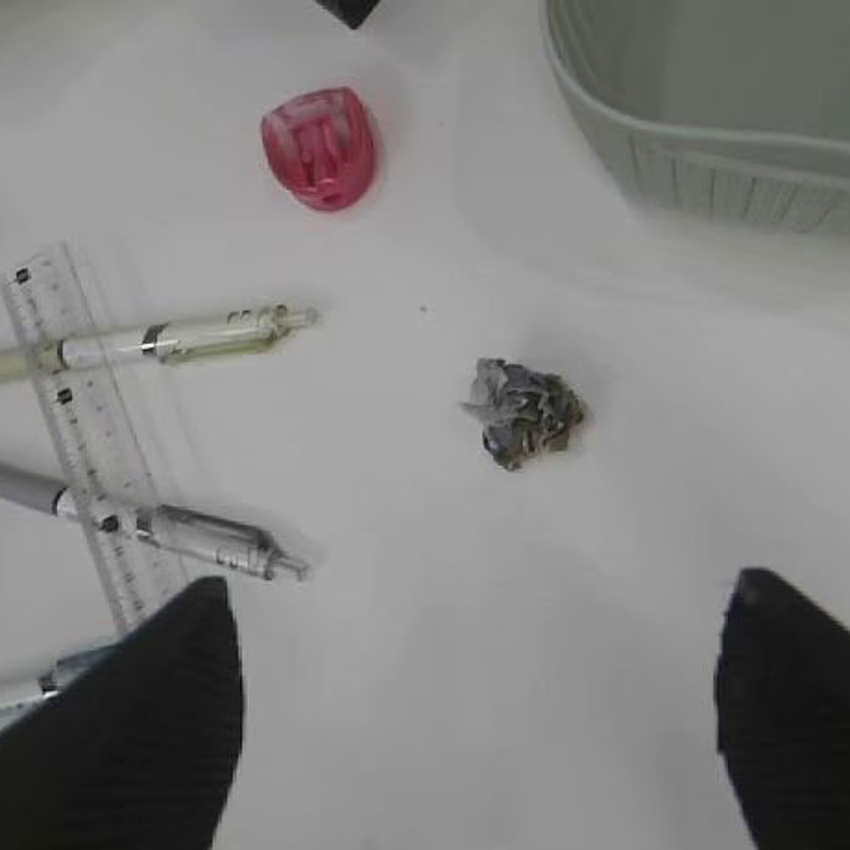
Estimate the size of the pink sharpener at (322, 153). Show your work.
Actual size ~ 4.2 cm
Edge pixels: (306, 94), (337, 210)
Size in the image = sqrt((337 - 306)**2 + (210 - 94)**2) = 120 px
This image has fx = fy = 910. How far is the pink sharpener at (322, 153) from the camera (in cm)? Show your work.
Depth = focal length * actual size / size in the image = 910 * 4.2 / 120 = 31.9 cm
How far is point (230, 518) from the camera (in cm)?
32.9
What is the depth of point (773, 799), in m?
0.101
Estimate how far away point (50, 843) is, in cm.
6.9
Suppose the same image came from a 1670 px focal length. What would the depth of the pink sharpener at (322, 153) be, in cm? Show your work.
Depth = focal length * actual size / size in the image = 1670 * 4.2 / 120 = 58.5 cm
